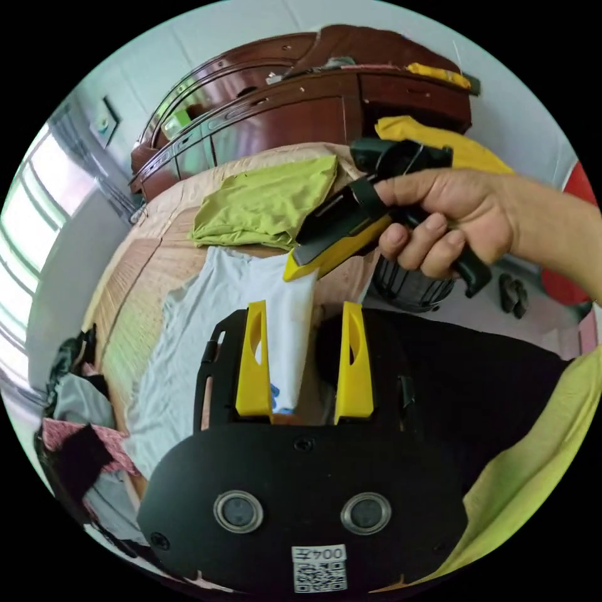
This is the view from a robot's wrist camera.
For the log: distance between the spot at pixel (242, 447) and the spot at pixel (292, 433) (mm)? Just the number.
17

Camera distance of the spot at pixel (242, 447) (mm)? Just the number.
43

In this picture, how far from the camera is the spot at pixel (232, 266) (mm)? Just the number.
336

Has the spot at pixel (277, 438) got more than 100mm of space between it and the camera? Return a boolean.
False

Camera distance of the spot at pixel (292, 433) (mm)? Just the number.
48

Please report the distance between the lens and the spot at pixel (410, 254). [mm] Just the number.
119

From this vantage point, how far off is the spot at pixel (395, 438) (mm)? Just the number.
45

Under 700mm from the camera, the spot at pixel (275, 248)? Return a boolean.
True

